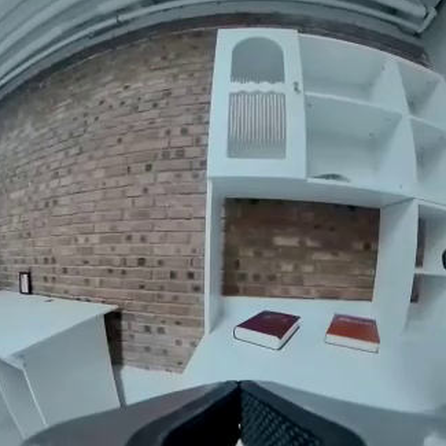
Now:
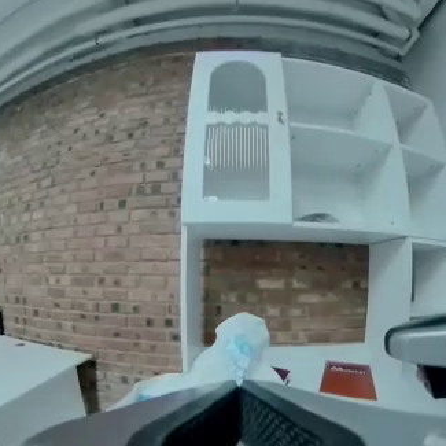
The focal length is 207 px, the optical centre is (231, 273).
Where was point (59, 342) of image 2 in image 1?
[87, 296]
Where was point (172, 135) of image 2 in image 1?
[195, 104]
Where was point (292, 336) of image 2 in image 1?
[305, 291]
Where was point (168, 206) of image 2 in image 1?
[191, 169]
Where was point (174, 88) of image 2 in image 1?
[196, 61]
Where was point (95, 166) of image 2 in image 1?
[121, 134]
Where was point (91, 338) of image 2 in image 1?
[117, 291]
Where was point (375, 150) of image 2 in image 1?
[386, 119]
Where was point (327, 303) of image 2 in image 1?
[338, 262]
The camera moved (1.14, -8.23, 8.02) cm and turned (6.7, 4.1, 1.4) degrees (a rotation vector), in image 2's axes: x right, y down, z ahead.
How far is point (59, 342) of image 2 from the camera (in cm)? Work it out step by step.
Same point in image 1: (87, 296)
Lens distortion: too large to triangulate
Depth by eye ≈ 82.7 cm
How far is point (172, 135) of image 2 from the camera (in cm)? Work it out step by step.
Same point in image 1: (195, 104)
Lens distortion: too large to triangulate
Depth by eye ≈ 80.6 cm
